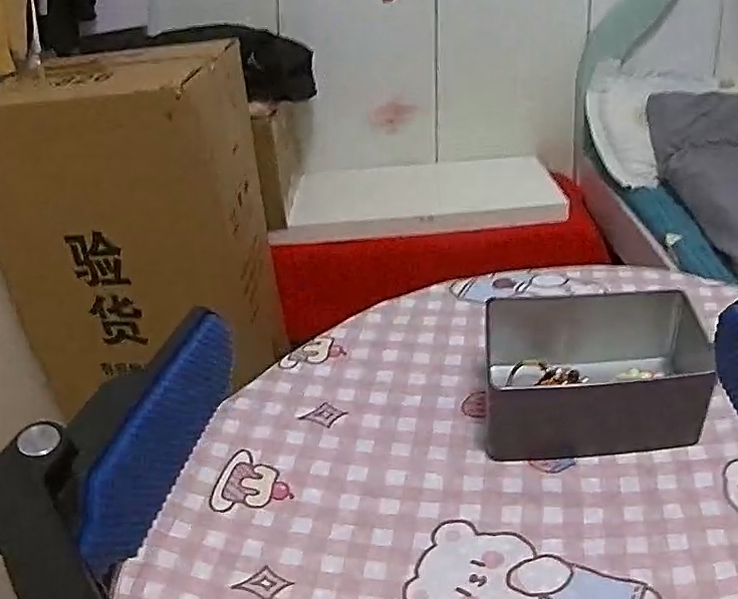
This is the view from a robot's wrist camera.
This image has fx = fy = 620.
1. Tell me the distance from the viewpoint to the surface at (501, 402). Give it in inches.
14 in
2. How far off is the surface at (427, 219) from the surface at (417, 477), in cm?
101 cm
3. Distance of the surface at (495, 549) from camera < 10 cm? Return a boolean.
false
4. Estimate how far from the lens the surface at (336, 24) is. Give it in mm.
1397 mm
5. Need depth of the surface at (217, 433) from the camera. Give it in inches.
17 in
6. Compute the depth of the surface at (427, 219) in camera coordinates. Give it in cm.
135 cm
